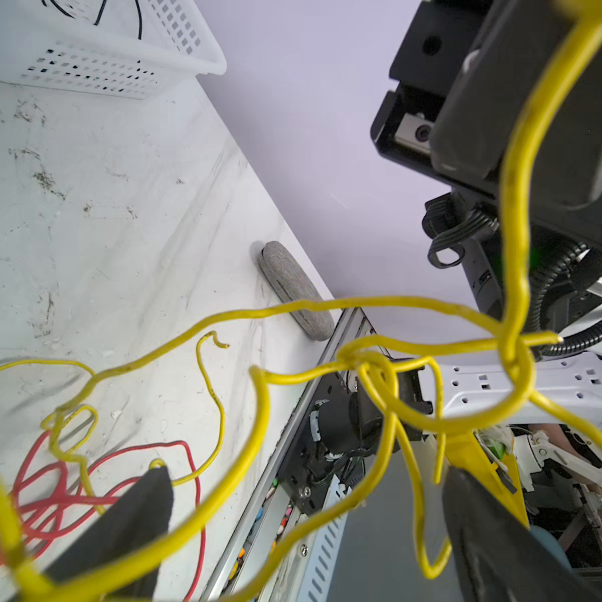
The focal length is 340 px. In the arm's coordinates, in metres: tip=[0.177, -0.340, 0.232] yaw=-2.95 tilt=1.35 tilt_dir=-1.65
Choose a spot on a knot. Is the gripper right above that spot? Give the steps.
Knot: at (516, 354)
Spot straight below the gripper: (23, 574)
Gap right in the image ≈ -0.001 m
Gap up in the image ≈ 0.015 m
Image right, in the arm's axes = (cos(yaw), sin(yaw)) = (cos(-2.95), sin(-2.95)) = (-0.982, -0.190)
Image up, in the arm's axes = (-sin(yaw), cos(yaw)) = (0.190, -0.982)
Move = gap right * image right + gap up * image up = -0.001 * (-0.982, -0.190) + 0.015 * (0.190, -0.982) = (0.004, -0.015) m
New position = tip + move = (0.177, -0.340) + (0.004, -0.015) = (0.181, -0.355) m
Length of the move = sqrt(0.004^2 + (-0.015)^2) = 0.016 m
Lined up (within 0.02 m)? 0.016 < 0.02, so yes
